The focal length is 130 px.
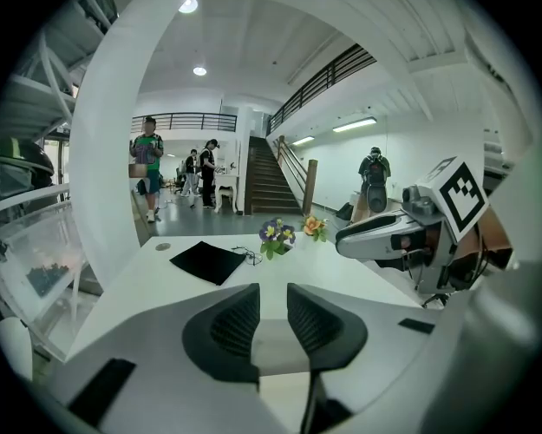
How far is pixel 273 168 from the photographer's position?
387.0 centimetres

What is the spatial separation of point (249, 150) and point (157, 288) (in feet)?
7.905

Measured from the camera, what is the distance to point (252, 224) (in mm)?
2124

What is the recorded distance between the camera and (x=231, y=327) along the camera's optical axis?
0.221ft

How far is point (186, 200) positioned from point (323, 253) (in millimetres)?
3886

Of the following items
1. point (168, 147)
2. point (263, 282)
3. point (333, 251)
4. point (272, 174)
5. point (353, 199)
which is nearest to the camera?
point (263, 282)

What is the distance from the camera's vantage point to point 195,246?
0.426m

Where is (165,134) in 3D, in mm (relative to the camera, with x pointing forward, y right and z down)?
(4032, -4365, -3406)

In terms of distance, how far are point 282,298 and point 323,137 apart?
451.5 cm

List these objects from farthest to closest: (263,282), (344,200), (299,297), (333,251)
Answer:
1. (344,200)
2. (333,251)
3. (263,282)
4. (299,297)

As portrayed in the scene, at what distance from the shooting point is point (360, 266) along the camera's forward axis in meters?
0.404

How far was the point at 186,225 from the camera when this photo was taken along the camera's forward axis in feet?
6.055

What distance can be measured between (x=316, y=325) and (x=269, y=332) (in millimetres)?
186

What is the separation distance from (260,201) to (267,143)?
10.578 feet

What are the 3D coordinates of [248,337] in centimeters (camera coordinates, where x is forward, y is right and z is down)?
(8.4, -1.9, 9.9)

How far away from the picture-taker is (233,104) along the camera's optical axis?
452.6 cm

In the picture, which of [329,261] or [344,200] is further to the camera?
[344,200]

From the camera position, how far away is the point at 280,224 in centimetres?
34.3

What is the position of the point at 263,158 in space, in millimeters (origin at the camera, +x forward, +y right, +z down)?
(4046, -253, -1905)

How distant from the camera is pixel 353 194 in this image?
241.7cm

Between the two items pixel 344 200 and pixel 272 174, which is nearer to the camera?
pixel 344 200

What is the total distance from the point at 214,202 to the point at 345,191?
3.224m

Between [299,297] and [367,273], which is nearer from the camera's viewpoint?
[299,297]
